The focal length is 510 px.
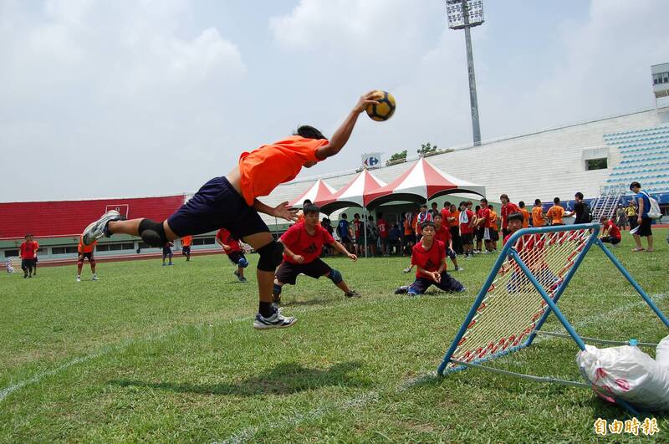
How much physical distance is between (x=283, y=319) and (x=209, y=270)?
13.9 metres

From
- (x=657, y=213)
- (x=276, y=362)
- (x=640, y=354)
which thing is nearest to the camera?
(x=640, y=354)

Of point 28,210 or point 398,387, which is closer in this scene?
point 398,387

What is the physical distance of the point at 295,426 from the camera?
3.05m

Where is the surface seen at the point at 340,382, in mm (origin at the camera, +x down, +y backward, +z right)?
(1212, -3814, 47)

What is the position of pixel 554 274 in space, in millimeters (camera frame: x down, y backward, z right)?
(480, -4605, 2009)

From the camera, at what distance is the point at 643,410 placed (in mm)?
2816

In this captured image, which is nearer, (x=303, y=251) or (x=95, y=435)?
(x=95, y=435)

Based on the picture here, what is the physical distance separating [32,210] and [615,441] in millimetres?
52082

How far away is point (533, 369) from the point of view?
385 centimetres

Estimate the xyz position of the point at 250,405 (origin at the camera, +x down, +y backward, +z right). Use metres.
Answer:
(1.27, -3.47, -0.58)

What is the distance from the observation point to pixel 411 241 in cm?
2047

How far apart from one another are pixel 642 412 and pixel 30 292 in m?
14.4

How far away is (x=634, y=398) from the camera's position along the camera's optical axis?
2729 millimetres

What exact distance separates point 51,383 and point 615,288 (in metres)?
7.24

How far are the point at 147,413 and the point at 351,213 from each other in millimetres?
27894

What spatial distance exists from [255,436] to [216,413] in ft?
1.76

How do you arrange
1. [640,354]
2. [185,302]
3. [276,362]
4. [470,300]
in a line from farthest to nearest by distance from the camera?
[185,302], [470,300], [276,362], [640,354]

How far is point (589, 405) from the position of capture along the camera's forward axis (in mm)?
3062

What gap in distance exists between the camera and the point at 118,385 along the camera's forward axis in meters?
4.09

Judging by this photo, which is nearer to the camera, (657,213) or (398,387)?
(398,387)

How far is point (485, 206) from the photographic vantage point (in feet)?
58.7

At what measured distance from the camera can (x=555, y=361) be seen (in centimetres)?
405
